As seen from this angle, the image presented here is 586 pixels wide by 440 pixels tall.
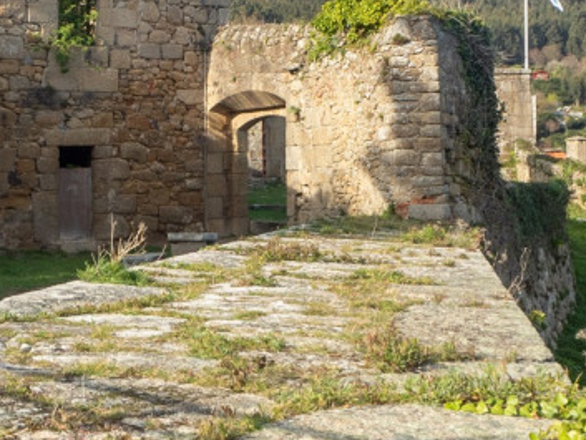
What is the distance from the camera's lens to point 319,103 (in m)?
12.4

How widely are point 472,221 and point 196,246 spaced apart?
15.8 feet

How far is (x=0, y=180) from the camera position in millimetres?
14932

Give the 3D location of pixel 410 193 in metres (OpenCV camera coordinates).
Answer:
(1.09, -0.26, 10.62)

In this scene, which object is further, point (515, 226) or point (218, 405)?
point (515, 226)

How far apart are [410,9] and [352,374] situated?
7663mm

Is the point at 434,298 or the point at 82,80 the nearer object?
the point at 434,298

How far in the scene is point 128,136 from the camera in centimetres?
1563

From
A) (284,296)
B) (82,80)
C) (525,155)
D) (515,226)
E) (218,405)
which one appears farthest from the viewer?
(525,155)

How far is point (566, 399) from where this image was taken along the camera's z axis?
3.55 meters

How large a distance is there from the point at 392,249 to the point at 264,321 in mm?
3485

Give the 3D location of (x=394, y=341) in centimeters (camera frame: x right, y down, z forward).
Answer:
(39, 46, 444)

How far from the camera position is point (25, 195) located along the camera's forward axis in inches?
595

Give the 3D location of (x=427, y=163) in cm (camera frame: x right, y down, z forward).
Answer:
(125, -54, 1060)

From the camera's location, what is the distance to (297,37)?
13.4 m

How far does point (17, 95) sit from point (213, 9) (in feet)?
10.3

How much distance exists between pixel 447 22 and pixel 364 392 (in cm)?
808

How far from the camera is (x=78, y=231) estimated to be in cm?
1549

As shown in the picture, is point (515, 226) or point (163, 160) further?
point (163, 160)

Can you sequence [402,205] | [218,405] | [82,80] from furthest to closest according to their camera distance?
1. [82,80]
2. [402,205]
3. [218,405]

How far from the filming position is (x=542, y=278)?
13212 millimetres

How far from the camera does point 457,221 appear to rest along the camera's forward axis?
10509 millimetres

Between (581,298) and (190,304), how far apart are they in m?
11.2
